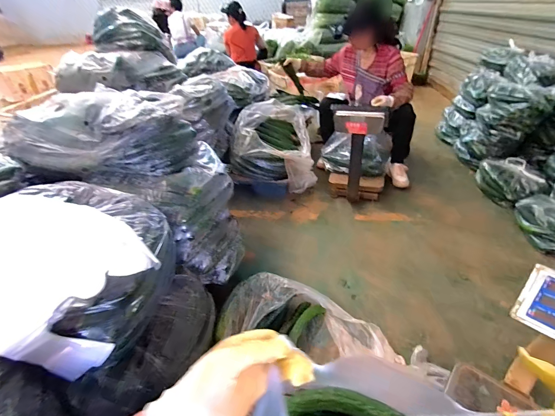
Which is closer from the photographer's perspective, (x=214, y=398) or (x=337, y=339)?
(x=214, y=398)

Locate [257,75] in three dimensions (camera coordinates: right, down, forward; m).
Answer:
(-0.147, -0.987, 2.159)

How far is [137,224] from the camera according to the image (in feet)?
2.20

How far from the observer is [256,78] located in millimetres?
2118

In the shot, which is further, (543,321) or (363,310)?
(363,310)

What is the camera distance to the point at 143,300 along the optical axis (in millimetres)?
600

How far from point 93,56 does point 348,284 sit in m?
1.58

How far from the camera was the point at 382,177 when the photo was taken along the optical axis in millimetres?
1628

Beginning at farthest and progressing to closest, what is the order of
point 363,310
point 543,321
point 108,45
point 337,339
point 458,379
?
point 108,45, point 363,310, point 337,339, point 458,379, point 543,321

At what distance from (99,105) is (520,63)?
2.47 metres

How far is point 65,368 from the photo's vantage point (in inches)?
20.57

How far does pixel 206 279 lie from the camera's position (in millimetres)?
969

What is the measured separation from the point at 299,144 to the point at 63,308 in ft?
4.77

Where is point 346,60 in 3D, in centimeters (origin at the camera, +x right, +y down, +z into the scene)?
(41.6, -88.8, 175.6)

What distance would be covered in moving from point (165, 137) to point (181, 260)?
37.5cm

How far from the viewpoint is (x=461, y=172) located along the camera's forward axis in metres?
1.96

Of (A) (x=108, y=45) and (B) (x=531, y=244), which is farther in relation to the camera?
(A) (x=108, y=45)

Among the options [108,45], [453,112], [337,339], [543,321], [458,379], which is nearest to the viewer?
[543,321]

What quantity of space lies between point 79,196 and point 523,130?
82.84 inches

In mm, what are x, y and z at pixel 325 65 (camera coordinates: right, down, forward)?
(331, -990, 2019)

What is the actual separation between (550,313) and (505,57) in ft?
7.07

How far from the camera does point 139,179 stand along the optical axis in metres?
0.86

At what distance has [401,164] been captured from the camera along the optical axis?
1749 mm
